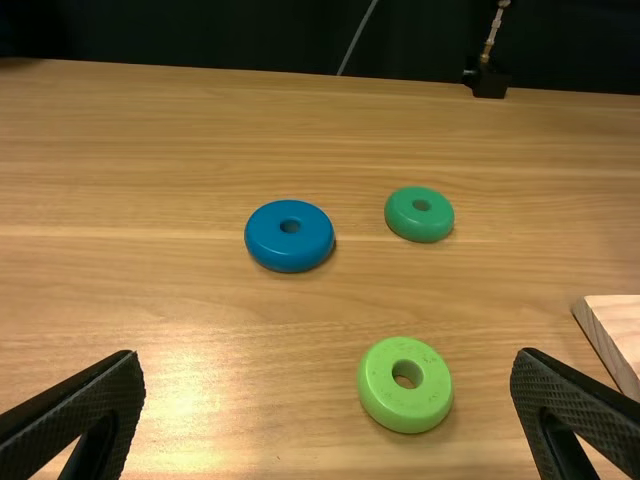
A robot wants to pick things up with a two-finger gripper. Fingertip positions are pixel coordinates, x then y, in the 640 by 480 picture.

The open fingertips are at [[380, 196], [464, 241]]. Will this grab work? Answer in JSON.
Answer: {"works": true}

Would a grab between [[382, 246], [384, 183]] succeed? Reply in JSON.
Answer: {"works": false, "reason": "slips"}

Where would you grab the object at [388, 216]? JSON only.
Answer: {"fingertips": [[372, 206], [464, 233]]}

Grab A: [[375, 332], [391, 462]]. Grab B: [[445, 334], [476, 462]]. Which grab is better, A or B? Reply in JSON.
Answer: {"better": "A", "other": "slips"}

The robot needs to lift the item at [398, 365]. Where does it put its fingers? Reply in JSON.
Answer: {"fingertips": [[343, 358], [464, 424]]}

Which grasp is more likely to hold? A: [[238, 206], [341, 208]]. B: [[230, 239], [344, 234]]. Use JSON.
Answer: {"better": "B", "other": "slips"}

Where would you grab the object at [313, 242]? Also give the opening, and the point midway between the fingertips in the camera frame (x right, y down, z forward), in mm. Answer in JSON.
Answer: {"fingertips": [[231, 240], [345, 243]], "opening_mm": 87, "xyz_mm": [-26, 3, 300]}

